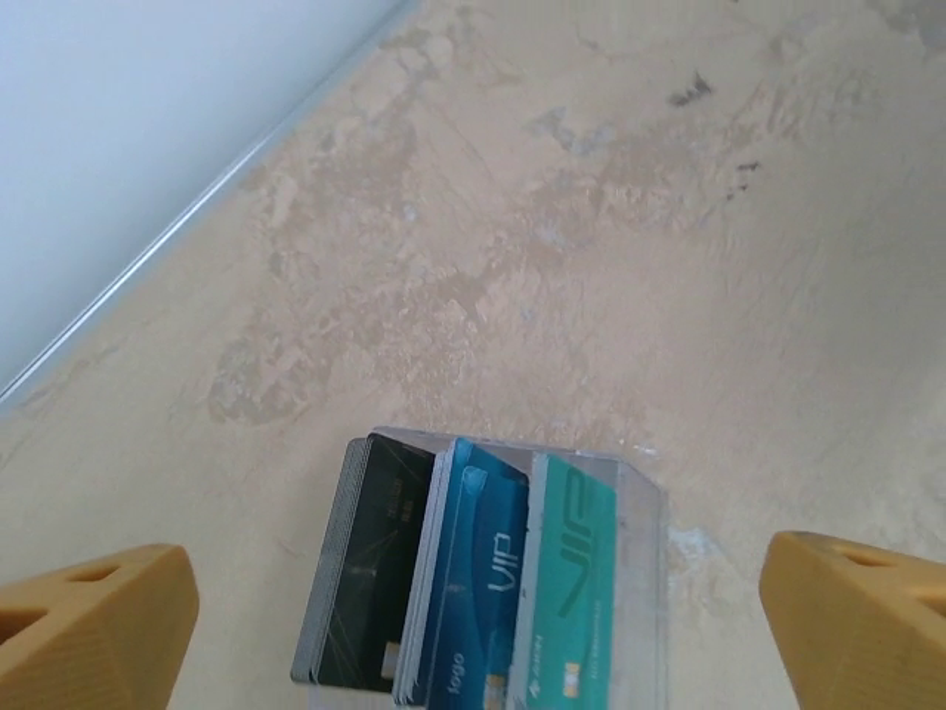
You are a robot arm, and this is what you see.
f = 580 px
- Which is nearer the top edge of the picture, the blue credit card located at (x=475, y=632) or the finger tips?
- The finger tips.
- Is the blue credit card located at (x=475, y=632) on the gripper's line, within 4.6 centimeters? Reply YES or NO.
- NO.
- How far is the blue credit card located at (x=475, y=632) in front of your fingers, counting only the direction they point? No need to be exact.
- 3 inches forward.
